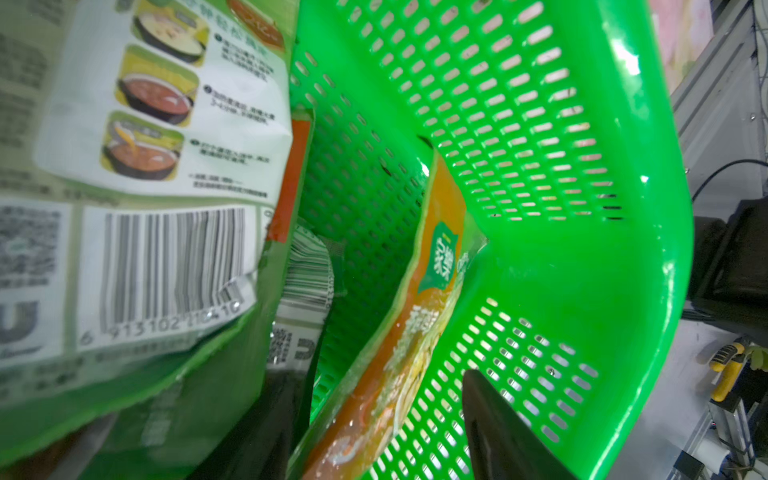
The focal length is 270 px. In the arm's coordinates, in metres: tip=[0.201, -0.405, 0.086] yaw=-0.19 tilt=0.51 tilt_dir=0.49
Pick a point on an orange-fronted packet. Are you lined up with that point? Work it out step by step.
Orange-fronted packet: pixel (419, 316)
Spot straight below the gripper: (379, 386)
Error right in the image ~ 0.013 m
Error up in the image ~ 0.025 m
Image right, in the arm's axes = (cos(yaw), sin(yaw)) = (cos(-0.19), sin(-0.19)) = (0.982, -0.189)
Image up, in the arm's axes = (-sin(yaw), cos(yaw)) = (0.189, 0.982)
Move = error right * image right + error up * image up = 0.013 * (0.982, -0.189) + 0.025 * (0.189, 0.982) = (0.017, 0.022) m
New position = tip + move = (0.201, -0.405) + (0.017, 0.022) = (0.218, -0.383) m
Length of the move = sqrt(0.017**2 + 0.022**2) = 0.028 m
Lined up (within 0.02 m)? 0.028 >= 0.02, so no
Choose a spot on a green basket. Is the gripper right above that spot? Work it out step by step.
Green basket: pixel (582, 249)
Spot straight below the gripper: (379, 386)
Error right in the image ~ 0.124 m
Error up in the image ~ 0.033 m
Image right, in the arm's axes = (cos(yaw), sin(yaw)) = (cos(-0.19), sin(-0.19)) = (0.982, -0.189)
Image up, in the arm's axes = (-sin(yaw), cos(yaw)) = (0.189, 0.982)
Move = error right * image right + error up * image up = 0.124 * (0.982, -0.189) + 0.033 * (0.189, 0.982) = (0.128, 0.009) m
New position = tip + move = (0.201, -0.405) + (0.128, 0.009) = (0.329, -0.396) m
Length of the move = sqrt(0.128**2 + 0.009**2) = 0.128 m
Lined up (within 0.02 m)? 0.128 >= 0.02, so no
